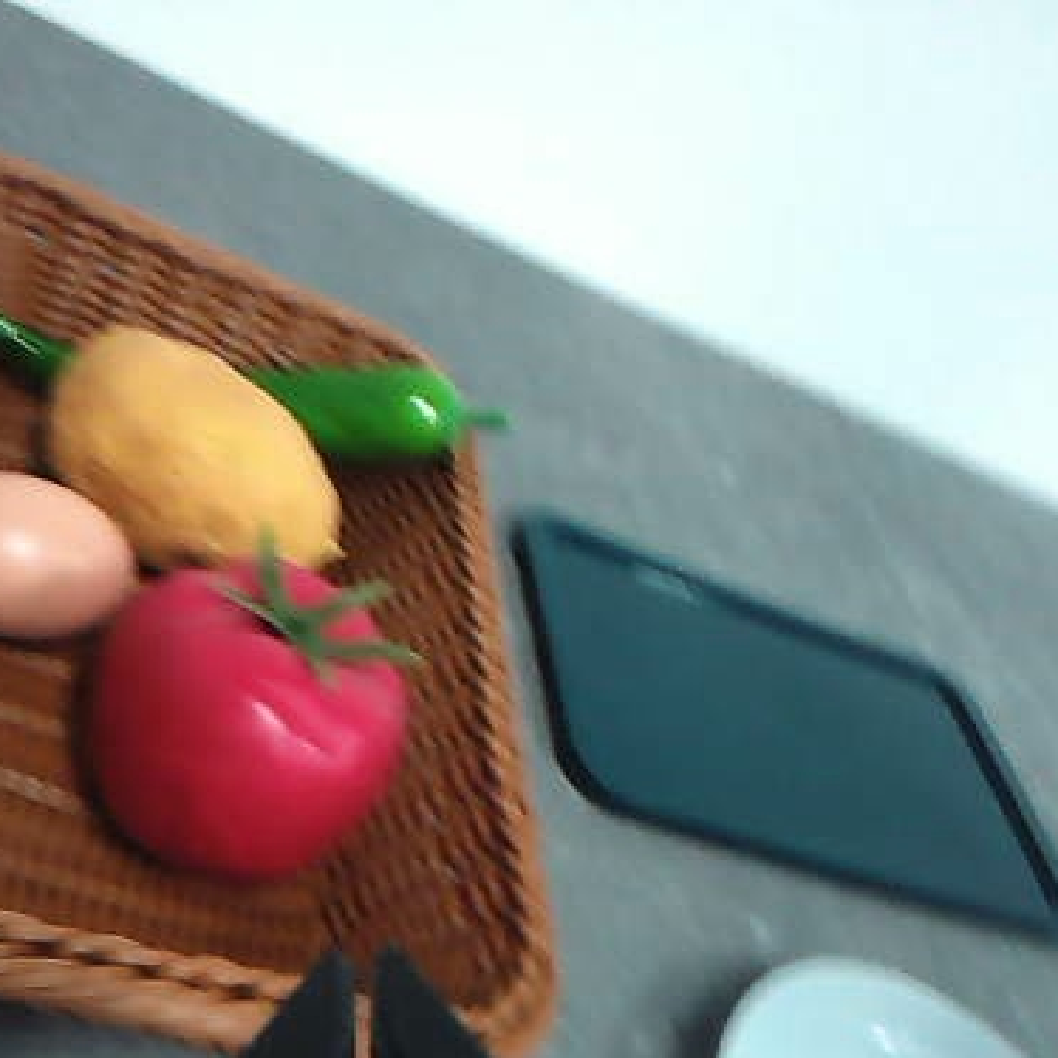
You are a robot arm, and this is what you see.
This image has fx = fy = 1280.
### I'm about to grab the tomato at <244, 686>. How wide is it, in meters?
0.075 meters.

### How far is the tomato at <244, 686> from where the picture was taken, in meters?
0.286 meters.

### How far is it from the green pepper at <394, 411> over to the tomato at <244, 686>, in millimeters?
162 millimeters.

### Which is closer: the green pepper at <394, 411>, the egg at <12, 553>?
The egg.

